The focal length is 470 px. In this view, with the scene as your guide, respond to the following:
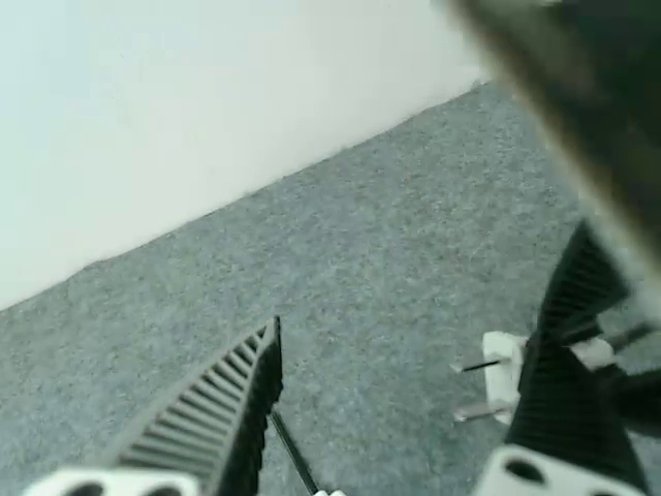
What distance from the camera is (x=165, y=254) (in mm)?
481

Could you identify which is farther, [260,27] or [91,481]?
[260,27]

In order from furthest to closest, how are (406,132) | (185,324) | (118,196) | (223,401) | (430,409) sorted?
(406,132), (118,196), (185,324), (430,409), (223,401)

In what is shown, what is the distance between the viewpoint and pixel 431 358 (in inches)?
13.31

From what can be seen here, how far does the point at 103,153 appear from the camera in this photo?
440 millimetres

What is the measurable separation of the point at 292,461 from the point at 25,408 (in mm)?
242

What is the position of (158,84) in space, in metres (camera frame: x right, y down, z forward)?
(-0.155, -0.149, 0.425)

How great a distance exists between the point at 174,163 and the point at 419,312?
287 mm

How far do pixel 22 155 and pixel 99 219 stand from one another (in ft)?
0.295

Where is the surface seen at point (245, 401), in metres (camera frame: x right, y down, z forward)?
(-0.017, 0.030, 0.093)

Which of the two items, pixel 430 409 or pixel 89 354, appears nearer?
pixel 430 409

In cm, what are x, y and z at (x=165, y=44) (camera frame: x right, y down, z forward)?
(-14.3, -17.8, 40.9)

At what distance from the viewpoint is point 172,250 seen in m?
0.482

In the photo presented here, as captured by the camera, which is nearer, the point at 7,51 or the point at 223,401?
the point at 223,401

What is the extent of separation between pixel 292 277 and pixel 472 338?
0.535 ft

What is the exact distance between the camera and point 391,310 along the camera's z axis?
373mm

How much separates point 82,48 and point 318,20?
21.1cm

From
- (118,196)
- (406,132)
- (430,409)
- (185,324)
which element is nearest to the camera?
(430,409)

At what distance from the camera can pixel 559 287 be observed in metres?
0.129

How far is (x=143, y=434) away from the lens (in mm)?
84

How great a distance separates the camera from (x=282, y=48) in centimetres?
45.3

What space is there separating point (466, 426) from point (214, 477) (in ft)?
0.855

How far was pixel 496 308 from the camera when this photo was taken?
1.160ft
